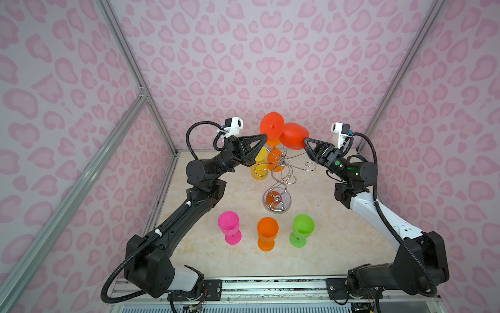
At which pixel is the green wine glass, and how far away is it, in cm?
(304, 226), 80.7 cm
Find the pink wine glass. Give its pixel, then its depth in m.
(228, 222), 0.792 m
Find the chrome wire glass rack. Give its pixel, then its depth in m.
(277, 199), 0.984 m
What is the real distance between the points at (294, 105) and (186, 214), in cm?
79.7
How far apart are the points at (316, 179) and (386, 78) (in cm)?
59.1
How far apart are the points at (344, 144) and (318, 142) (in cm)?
9.7
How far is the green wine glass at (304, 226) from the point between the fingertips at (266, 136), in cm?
46.7
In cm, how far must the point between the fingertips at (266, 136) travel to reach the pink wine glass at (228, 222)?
43.2
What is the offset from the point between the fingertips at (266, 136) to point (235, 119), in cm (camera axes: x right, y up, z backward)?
-8.7, 5.5, -4.1
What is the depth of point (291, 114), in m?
1.073
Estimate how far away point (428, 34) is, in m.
0.756
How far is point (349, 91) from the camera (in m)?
0.977
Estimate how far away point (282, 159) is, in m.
0.742
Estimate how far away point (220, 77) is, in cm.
91.9
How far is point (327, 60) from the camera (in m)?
0.872
